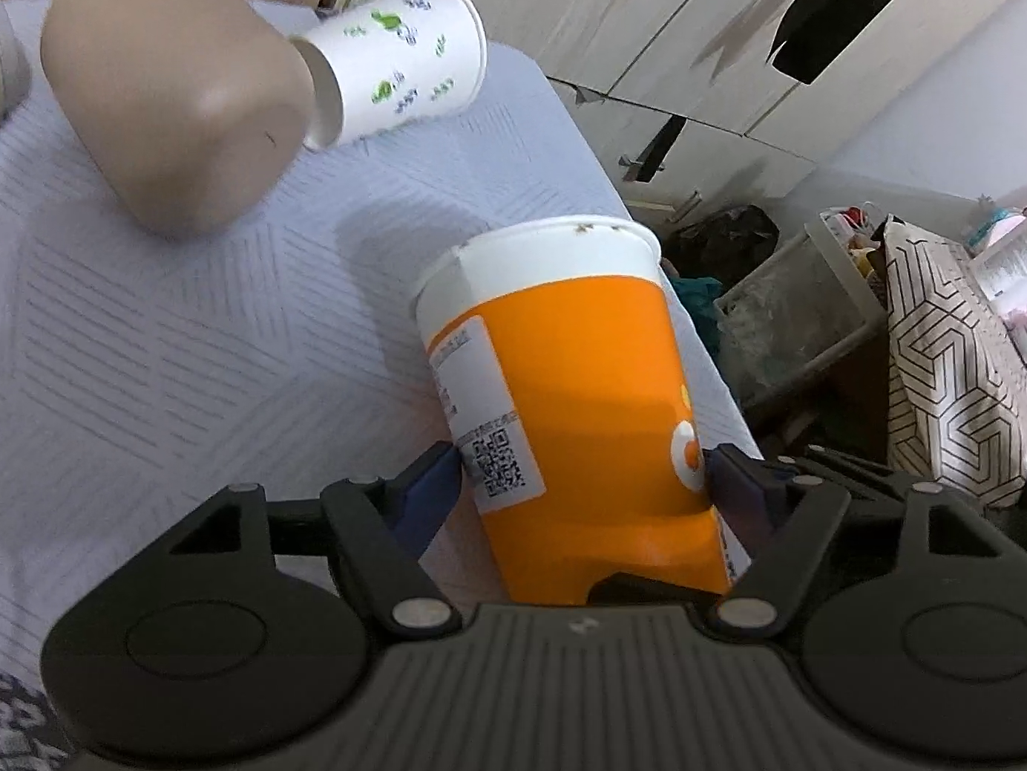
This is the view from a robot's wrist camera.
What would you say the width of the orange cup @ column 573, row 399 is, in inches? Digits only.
2.5
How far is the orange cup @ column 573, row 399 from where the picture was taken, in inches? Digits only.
5.3
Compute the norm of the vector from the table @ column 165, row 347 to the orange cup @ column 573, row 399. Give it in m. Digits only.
0.129
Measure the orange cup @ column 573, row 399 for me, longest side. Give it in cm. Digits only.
9.4
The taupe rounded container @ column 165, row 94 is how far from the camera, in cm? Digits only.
11.2
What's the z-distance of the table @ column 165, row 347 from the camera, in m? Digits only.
0.138
